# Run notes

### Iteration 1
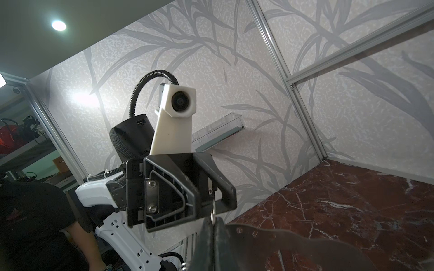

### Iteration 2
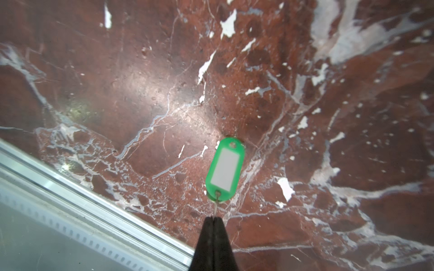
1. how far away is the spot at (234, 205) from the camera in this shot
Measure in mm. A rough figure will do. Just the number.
163
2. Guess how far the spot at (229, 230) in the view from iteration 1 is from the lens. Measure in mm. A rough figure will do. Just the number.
530
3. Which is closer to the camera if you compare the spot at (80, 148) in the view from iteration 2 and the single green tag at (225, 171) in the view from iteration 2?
single green tag at (225, 171) in the view from iteration 2
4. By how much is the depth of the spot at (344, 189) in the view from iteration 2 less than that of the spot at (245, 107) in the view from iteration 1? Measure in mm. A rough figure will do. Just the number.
613
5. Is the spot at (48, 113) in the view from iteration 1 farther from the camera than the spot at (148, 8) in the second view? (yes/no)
Yes.
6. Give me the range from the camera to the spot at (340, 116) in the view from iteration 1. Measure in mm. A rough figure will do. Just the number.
591
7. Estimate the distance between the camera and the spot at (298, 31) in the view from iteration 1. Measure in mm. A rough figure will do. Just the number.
583
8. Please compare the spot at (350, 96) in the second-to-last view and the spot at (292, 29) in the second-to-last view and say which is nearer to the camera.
spot at (350, 96) in the second-to-last view
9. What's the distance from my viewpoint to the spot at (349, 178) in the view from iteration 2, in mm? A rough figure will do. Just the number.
128
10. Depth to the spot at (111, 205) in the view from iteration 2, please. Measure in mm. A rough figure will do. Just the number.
197
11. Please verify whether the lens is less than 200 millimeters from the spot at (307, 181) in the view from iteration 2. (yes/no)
Yes.
